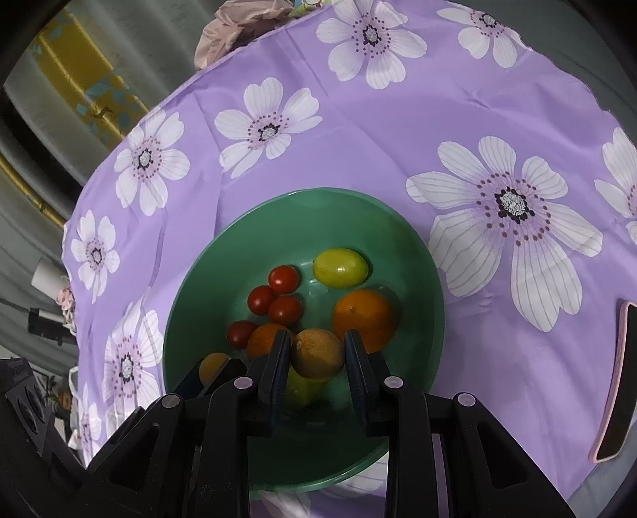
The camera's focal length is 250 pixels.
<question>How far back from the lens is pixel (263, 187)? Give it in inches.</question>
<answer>~13.4 inches</answer>
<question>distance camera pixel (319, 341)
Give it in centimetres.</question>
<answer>~11.1 centimetres</answer>
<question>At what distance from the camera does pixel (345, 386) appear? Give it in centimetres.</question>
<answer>~16.9 centimetres</answer>
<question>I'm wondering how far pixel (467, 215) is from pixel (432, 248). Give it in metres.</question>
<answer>~0.056 metres</answer>
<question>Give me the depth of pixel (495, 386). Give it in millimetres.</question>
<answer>~126 millimetres</answer>
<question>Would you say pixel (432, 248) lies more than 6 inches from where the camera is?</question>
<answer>yes</answer>
